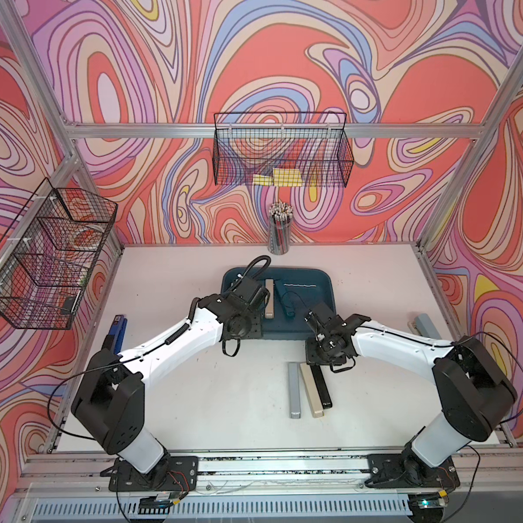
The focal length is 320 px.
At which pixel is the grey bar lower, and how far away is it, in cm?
(293, 369), 87.9 cm
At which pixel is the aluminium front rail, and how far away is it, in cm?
(233, 487), 73.9 cm
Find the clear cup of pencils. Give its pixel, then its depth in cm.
(280, 226), 109.3 cm
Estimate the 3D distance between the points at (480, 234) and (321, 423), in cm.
70.9
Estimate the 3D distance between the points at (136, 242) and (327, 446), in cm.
96.9
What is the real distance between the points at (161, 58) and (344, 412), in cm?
101.7
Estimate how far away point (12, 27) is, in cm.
70.6
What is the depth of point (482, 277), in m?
0.941
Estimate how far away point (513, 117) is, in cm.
83.0
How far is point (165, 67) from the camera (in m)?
0.811
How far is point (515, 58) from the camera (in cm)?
78.7
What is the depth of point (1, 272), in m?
0.648
